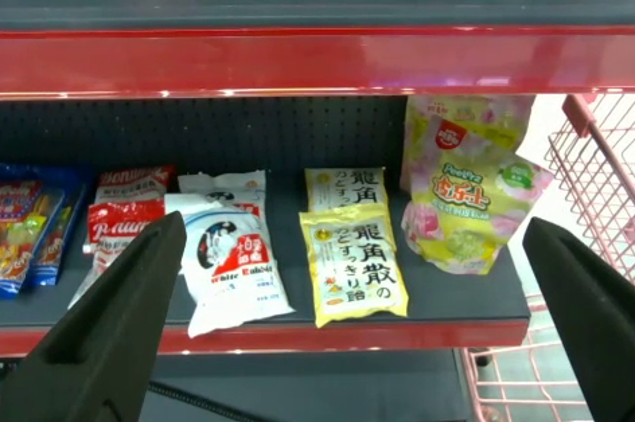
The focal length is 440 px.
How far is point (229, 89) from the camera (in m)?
0.270
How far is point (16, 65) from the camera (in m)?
0.260
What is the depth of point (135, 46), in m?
0.256
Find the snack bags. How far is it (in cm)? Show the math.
Location: (353, 262)
Edges: (310, 270), (395, 258)
Apparent size = sqrt((395 - 310)^2 + (270 - 258)^2) = 86 px
Physical size ≈ 12.1 cm
Distance = focal length * physical size / apparent size = 440 * 12.1 / 86 = 61.9 cm
